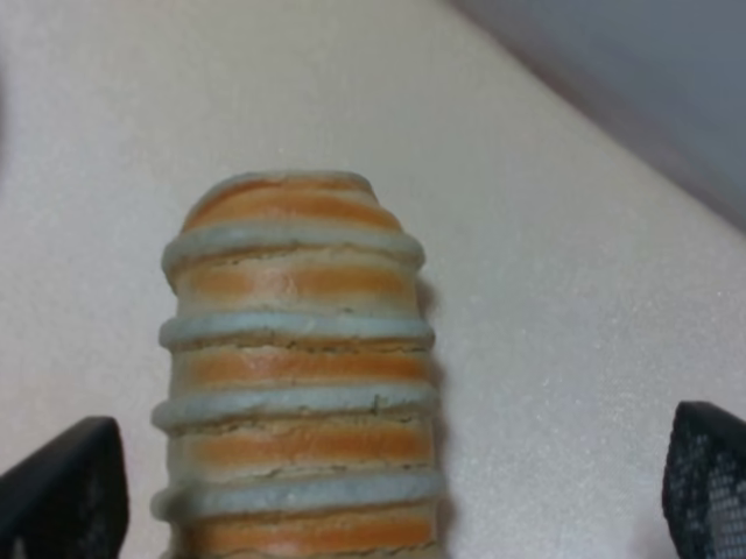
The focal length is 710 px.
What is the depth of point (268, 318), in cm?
14.5
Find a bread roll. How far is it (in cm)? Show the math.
Position in the image: (294, 418)
Endpoints: (173, 365), (427, 365)
Span in the image = 427 - 173 = 254 px
True span ~ 5.5 cm
Distance = focal length * true span / span in the image = 710 * 5.5 / 254 = 15.4 cm
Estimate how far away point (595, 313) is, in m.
0.199
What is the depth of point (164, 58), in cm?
20.7
